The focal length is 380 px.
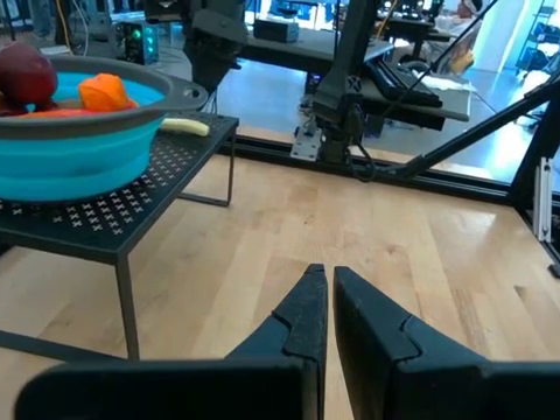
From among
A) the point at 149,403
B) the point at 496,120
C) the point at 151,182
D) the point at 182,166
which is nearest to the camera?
the point at 149,403

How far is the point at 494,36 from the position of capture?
4.39 metres

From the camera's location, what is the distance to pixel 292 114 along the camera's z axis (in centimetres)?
333.7

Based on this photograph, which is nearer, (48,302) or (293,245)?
(48,302)

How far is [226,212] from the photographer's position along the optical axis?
1.867ft

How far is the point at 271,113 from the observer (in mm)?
3305

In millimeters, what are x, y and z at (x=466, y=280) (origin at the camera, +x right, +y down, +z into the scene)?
(249, 94, 494)

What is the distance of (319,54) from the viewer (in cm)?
110.4

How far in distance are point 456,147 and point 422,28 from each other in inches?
121.57

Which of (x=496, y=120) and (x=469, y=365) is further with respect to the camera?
(x=496, y=120)

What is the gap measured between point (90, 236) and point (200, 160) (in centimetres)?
15.5

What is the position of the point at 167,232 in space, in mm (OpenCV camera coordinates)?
(-151, 31, 511)

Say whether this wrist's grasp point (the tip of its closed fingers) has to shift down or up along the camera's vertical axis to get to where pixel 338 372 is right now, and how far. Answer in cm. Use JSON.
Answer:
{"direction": "down", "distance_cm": 13.3}

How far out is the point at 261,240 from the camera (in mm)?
521

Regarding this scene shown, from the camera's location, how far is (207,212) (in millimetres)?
563

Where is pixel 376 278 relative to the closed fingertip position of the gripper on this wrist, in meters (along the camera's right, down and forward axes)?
(0.109, 0.067, 0.369)

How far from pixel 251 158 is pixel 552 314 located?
21.48 inches

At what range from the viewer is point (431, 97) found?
1.02 m

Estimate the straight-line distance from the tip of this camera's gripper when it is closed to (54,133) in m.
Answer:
0.21

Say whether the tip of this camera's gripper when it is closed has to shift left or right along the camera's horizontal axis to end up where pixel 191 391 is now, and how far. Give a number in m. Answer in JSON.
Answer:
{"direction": "left", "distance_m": 0.022}

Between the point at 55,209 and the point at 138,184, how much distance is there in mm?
69

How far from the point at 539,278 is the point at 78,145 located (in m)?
0.58

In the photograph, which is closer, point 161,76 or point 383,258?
point 161,76

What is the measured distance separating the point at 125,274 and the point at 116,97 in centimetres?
15.4

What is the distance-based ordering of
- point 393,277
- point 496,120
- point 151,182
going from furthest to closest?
point 496,120, point 393,277, point 151,182

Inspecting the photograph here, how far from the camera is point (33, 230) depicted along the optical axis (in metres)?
0.27

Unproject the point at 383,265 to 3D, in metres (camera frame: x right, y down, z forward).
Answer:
(0.139, 0.075, 0.504)
